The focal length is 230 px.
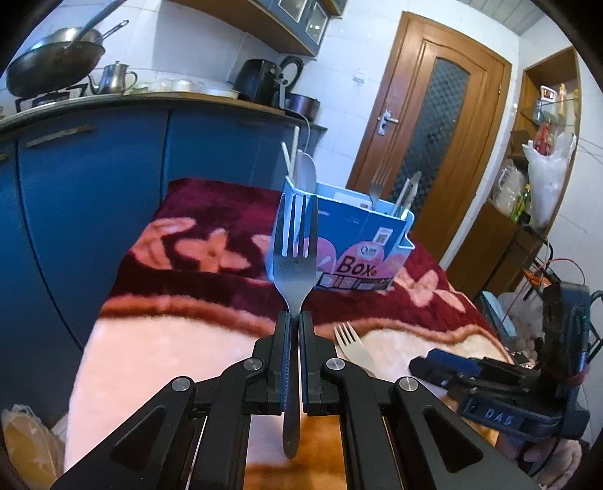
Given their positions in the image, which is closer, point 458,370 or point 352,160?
point 458,370

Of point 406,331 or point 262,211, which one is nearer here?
point 406,331

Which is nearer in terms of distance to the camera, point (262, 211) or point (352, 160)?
point (262, 211)

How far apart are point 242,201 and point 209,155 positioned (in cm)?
32.8

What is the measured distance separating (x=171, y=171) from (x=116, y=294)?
464 mm

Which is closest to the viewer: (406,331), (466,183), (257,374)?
(257,374)

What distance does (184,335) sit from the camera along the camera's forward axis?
0.587 feet

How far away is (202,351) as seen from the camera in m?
0.173

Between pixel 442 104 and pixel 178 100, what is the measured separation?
1.514 meters

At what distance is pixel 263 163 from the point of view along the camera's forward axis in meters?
0.974

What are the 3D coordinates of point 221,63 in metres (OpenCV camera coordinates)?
(-0.419, -1.079, 0.906)

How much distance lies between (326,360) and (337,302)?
194 mm

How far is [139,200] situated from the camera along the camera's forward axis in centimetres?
47.1

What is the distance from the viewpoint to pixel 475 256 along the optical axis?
1069 millimetres

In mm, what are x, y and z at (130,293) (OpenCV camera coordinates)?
(-169, 36, 193)

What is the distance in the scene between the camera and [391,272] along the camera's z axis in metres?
0.308

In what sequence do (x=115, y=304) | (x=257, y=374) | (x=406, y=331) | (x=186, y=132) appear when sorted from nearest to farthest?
(x=257, y=374), (x=115, y=304), (x=406, y=331), (x=186, y=132)

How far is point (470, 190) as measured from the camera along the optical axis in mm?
1206

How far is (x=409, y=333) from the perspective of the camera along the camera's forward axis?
0.837 feet

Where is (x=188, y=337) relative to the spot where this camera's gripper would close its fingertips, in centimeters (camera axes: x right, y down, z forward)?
(-9.4, 3.5, 4.9)

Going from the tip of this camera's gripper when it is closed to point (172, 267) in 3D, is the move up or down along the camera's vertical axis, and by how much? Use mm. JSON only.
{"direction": "up", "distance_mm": 23}

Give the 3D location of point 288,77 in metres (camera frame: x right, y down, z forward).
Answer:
(-0.055, -1.209, 1.212)

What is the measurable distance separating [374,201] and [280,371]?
0.925ft

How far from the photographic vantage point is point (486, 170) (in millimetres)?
1093

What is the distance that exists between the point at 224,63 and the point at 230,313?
1.391m

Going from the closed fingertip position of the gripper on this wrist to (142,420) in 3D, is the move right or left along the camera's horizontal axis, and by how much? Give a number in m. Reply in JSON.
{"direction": "left", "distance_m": 0.045}

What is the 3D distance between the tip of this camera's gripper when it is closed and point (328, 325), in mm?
116
